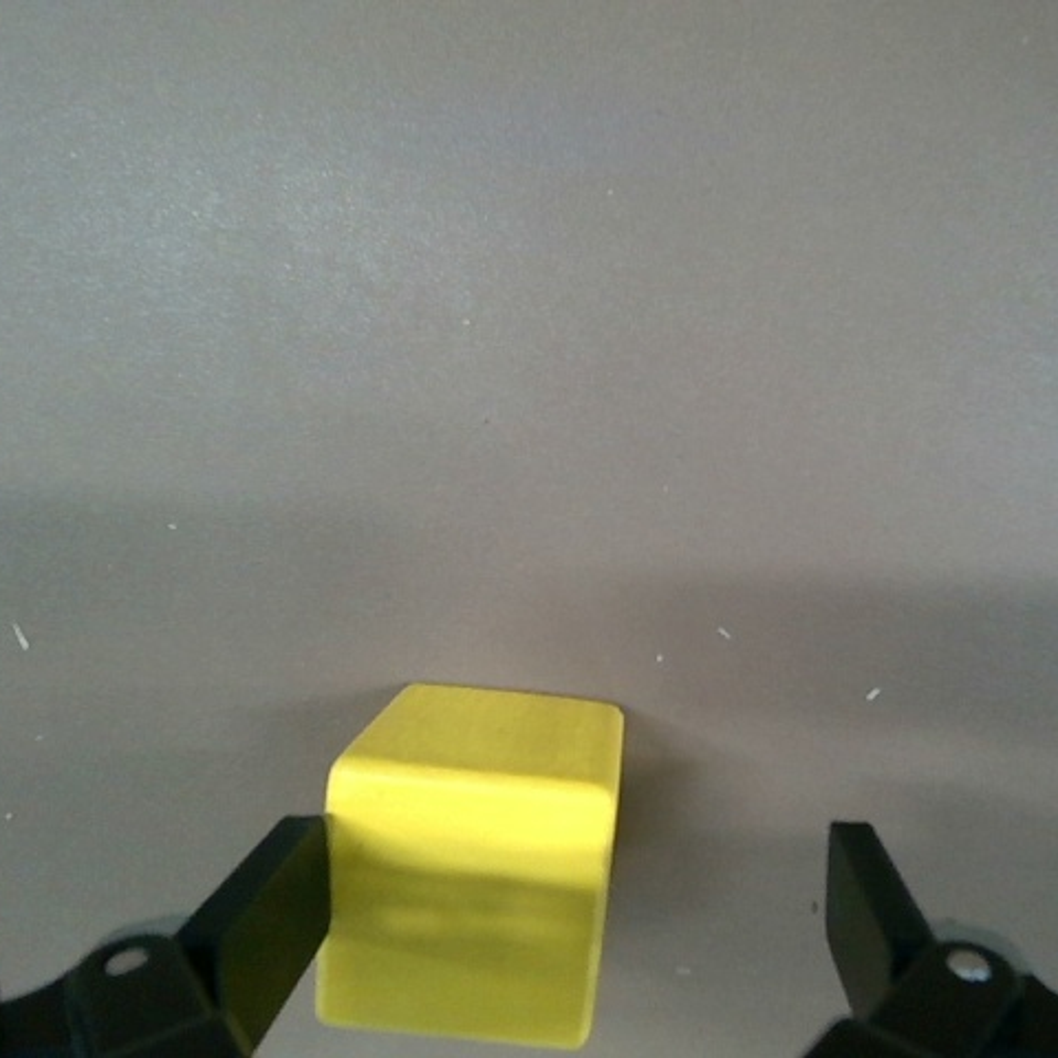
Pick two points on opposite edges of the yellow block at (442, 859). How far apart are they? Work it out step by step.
Physical size ~ 4.7 cm
Edges: (332, 849), (606, 876)
Size in the image = sqrt((606 - 332)**2 + (876 - 849)**2) = 275 px
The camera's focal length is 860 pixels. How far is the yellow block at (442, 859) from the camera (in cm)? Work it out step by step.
Distance from the camera = focal length * physical size / size in the image = 860 * 4.7 / 275 = 14.7 cm
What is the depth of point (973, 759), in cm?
19.5
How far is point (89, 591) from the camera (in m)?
0.19
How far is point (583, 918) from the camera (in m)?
0.15
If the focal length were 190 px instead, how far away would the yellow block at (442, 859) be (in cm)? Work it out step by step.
Distance from the camera = focal length * physical size / size in the image = 190 * 4.7 / 275 = 3.2 cm
